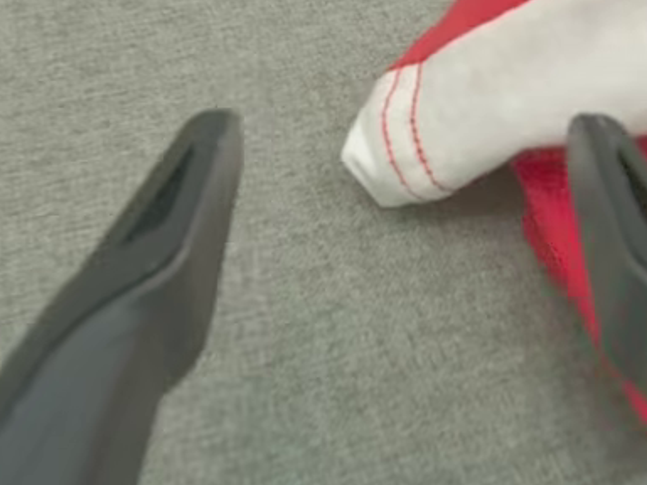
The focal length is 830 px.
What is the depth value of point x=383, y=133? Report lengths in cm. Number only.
14
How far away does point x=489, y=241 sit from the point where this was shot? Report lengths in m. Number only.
0.15
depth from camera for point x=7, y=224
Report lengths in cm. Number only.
15
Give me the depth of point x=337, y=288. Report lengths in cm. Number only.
15
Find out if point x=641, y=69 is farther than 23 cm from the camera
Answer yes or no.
No.
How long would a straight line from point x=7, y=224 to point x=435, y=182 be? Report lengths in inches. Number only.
3
